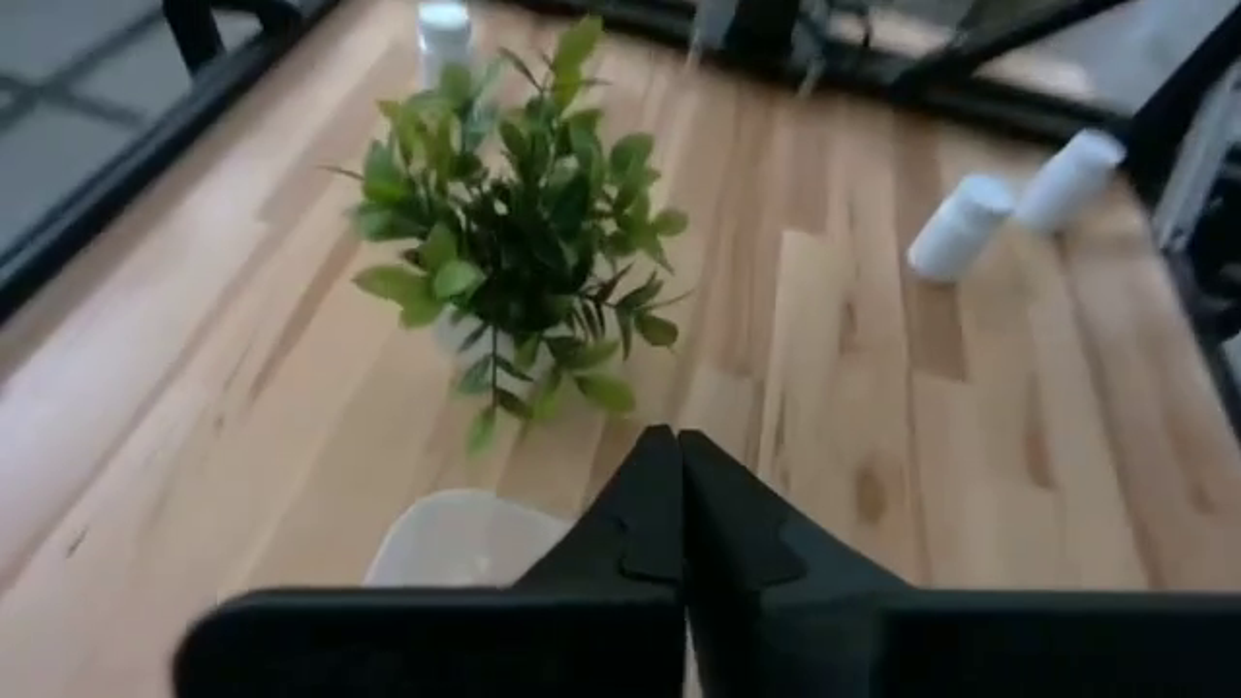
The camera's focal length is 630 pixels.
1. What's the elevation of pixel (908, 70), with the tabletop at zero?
1.2 inches
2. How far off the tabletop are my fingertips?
8.2 inches
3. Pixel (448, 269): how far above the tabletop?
4.5 inches
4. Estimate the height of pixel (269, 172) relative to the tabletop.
0.0 inches
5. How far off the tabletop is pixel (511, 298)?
3.5 inches
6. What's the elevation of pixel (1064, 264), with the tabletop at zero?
0.0 inches
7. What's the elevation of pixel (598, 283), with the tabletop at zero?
3.4 inches
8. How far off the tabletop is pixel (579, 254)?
4.0 inches
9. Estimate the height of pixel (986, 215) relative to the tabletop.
2.5 inches
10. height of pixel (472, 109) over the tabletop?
5.6 inches
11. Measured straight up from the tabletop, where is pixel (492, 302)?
3.5 inches
